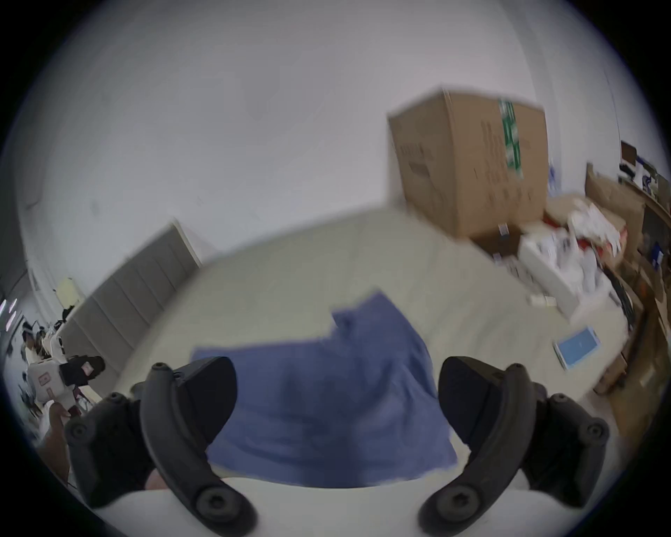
Question: What is the depth value of pixel (244, 431)?
A: 83.9 cm
B: 48.0 cm
C: 146.6 cm
D: 27.4 cm
Answer: D

Question: How far off is pixel (466, 306) from whoever took this picture?
A: 163.4 cm
B: 40.2 cm
C: 81.0 cm
D: 19.9 cm
Answer: B

Question: Which has the lower depth value, pixel (175, 288) or pixel (212, 314)?
A: pixel (175, 288)
B: pixel (212, 314)
Answer: B

Question: which one is more distant pixel (440, 127) or pixel (371, 187)
A: pixel (440, 127)
B: pixel (371, 187)
Answer: B

Question: what depth is pixel (189, 244) at
A: 218.7 cm
B: 119.7 cm
Answer: B

